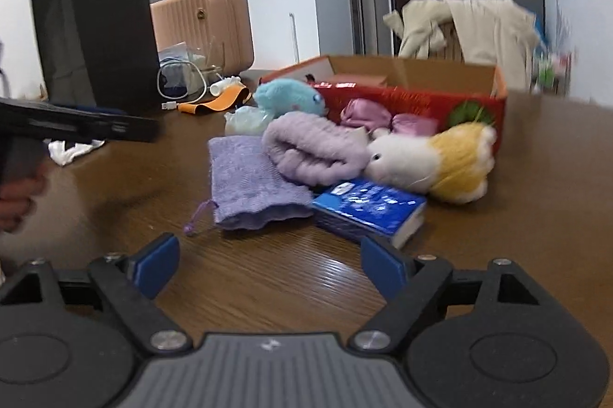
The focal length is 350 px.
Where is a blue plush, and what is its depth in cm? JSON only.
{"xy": [282, 97], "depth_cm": 39.2}
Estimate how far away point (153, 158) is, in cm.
44.6
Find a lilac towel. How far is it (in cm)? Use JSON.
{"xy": [313, 151], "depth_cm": 29.8}
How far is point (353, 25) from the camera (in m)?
3.578
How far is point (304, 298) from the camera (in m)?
0.206
